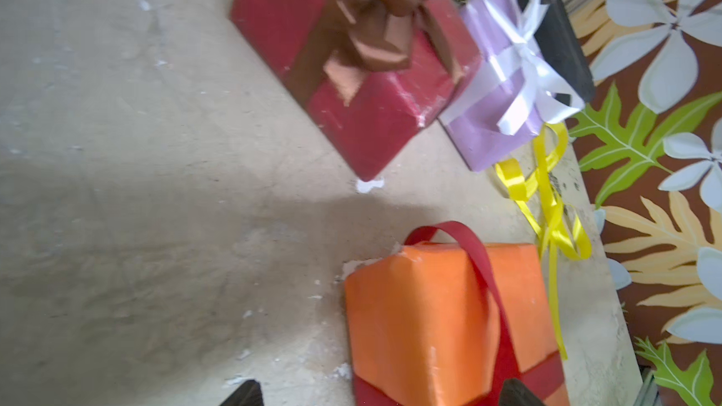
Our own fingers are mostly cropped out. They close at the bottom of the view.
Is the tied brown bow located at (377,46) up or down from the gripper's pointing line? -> Up.
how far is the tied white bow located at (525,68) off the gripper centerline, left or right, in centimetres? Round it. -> Right 13 centimetres.
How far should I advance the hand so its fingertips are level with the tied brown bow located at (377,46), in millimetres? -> 100 millimetres.
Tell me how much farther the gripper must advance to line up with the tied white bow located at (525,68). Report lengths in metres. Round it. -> 0.25 metres.
